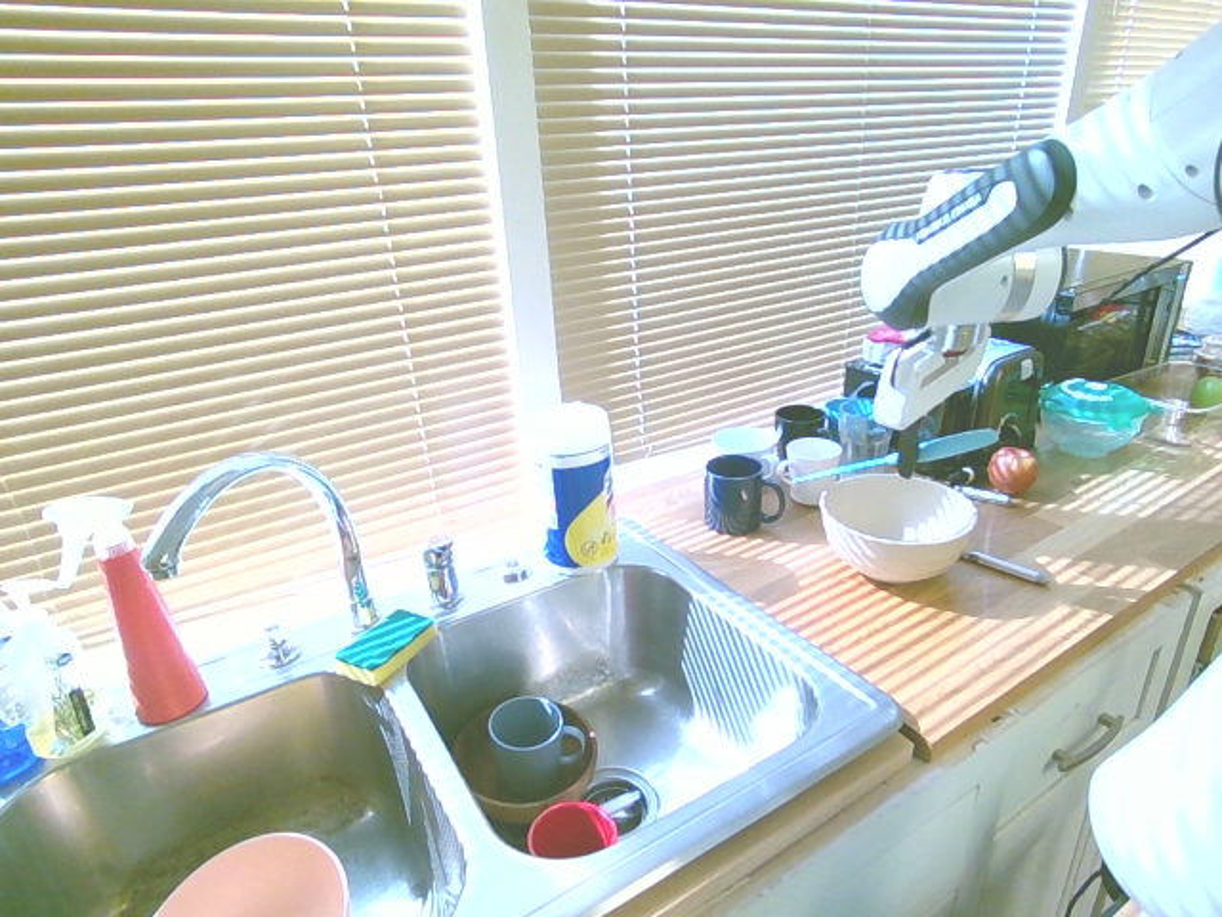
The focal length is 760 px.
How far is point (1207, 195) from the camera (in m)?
0.44
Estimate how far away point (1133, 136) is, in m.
0.46
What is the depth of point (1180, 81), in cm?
42.9
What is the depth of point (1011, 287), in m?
0.67
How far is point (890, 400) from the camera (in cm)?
78.9
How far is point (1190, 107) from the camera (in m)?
0.42
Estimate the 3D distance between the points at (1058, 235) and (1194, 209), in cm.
7.8
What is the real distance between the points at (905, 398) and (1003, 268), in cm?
16.7
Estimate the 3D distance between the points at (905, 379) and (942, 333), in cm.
6.5
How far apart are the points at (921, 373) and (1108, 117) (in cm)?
33.6
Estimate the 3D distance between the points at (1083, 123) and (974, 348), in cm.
40.9
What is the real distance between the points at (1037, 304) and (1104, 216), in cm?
19.8
